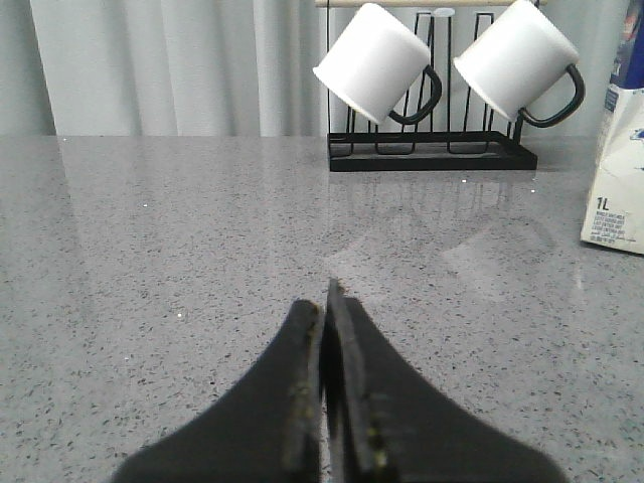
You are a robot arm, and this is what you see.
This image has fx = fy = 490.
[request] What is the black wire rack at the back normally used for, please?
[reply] It is normally used for holding dishes, often while they dry.
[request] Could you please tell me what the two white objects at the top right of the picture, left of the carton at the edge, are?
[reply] White mugs with black handles
[request] How far from pixel (398,138) is the carton at (619,171) in cm?
[reply] Around 32.8 centimetres.
[request] How much further away from here is pixel (435,276) than pixel (88,394) in cm?
[reply] That's about 9.9 centimetres.
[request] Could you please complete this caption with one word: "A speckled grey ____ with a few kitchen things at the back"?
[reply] Countertop
